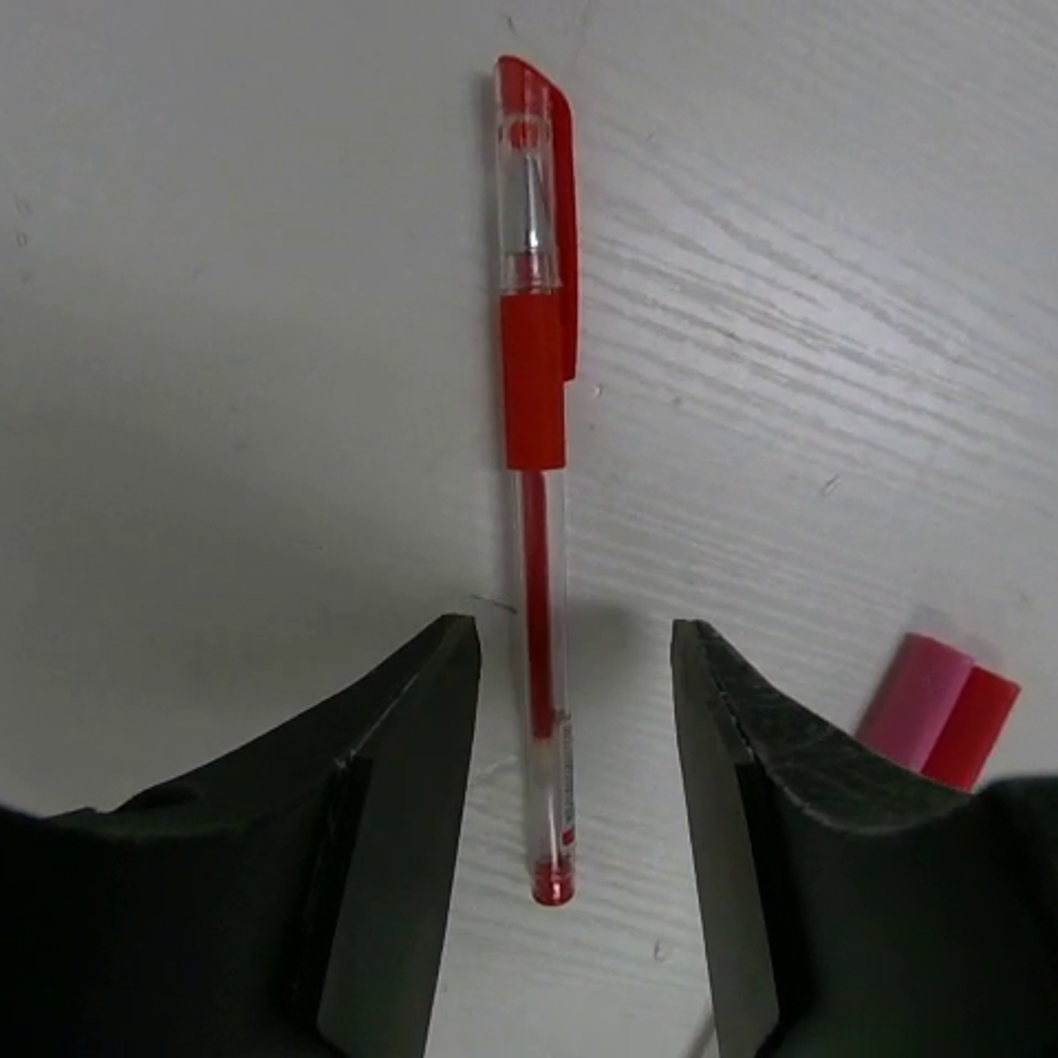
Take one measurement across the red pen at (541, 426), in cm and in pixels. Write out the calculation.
Physical span ~ 15.1 cm
Edges: (532, 66), (553, 903)
Apparent span = sqrt((553 - 532)**2 + (903 - 66)**2) = 837 px
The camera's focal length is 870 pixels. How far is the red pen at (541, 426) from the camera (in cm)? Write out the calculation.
Distance = focal length * physical span / apparent span = 870 * 15.1 / 837 = 15.7 cm
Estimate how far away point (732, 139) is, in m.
0.150
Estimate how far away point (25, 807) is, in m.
0.149
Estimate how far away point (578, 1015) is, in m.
0.175
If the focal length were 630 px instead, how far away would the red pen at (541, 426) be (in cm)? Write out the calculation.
Distance = focal length * physical span / apparent span = 630 * 15.1 / 837 = 11.4 cm
